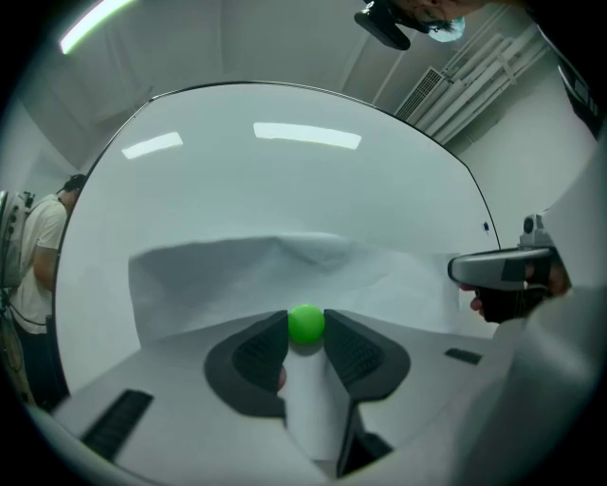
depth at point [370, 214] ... 145 millimeters
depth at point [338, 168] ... 158 millimeters
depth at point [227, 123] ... 154 millimeters
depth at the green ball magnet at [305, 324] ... 105 millimeters
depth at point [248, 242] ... 121 millimeters
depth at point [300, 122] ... 179 millimeters
